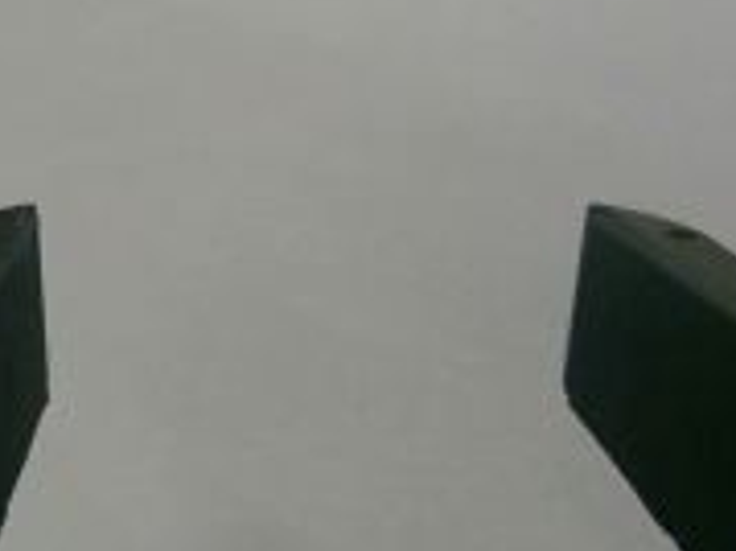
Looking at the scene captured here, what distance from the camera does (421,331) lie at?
8.35 inches

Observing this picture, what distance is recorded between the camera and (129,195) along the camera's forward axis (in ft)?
0.790

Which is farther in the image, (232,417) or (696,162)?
(696,162)

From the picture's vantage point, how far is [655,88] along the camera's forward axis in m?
0.245

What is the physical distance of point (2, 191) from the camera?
0.246 m

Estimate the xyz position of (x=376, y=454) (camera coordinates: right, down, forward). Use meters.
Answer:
(0.001, 0.038, 0.197)

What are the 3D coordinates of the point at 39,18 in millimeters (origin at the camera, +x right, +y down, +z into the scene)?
(-111, -87, 286)

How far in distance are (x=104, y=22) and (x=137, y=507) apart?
0.164 m

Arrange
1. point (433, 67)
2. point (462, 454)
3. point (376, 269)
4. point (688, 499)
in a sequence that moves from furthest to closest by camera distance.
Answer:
point (433, 67)
point (376, 269)
point (462, 454)
point (688, 499)

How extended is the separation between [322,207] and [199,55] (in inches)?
2.87

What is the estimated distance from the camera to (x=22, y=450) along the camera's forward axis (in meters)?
0.089

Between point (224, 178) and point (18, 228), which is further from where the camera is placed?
point (224, 178)

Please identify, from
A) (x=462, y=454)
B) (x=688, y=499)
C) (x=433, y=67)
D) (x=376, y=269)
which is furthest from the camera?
(x=433, y=67)

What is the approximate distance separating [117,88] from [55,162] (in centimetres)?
3.1

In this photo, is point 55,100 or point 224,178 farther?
point 55,100

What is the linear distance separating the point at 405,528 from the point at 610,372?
0.322ft

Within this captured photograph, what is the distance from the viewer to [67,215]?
239 millimetres

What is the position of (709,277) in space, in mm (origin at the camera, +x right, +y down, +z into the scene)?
(31, 0, 89)

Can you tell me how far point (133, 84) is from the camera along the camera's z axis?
0.867ft

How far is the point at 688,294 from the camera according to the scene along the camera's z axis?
0.287ft

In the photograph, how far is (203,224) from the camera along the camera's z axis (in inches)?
9.19

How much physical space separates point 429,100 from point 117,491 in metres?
0.132

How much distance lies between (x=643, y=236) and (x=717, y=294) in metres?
0.014
